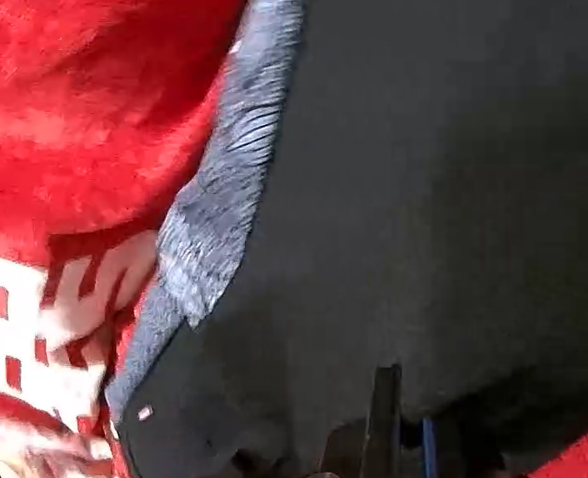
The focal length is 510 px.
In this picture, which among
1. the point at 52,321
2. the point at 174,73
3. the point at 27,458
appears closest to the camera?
the point at 174,73

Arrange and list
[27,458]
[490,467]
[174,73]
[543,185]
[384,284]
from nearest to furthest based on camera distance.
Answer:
[490,467]
[543,185]
[384,284]
[174,73]
[27,458]

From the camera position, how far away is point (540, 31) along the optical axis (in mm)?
95

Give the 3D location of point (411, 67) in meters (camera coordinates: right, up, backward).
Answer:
(0.030, 0.045, -0.128)

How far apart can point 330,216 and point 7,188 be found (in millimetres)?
263

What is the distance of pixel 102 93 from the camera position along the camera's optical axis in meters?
0.28

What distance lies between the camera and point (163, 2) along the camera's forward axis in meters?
0.24

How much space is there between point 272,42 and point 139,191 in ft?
0.64

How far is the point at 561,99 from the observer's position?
0.310ft

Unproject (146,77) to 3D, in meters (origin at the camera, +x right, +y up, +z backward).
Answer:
(-0.090, 0.093, -0.285)

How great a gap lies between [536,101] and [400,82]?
0.137 feet

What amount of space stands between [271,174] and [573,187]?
11.5cm

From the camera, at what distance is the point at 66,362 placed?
0.50 metres

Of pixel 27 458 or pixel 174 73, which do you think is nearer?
pixel 174 73

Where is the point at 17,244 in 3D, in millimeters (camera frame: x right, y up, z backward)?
(-203, -2, -334)

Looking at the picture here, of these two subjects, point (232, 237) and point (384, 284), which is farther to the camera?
point (232, 237)

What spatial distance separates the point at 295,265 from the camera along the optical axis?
0.600 feet

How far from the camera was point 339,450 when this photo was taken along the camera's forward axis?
9.3 cm

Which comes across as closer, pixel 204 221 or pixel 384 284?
pixel 384 284

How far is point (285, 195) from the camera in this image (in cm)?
18.4

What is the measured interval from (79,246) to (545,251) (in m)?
0.34

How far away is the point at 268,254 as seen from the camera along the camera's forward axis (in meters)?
0.20

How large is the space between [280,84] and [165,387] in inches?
9.02
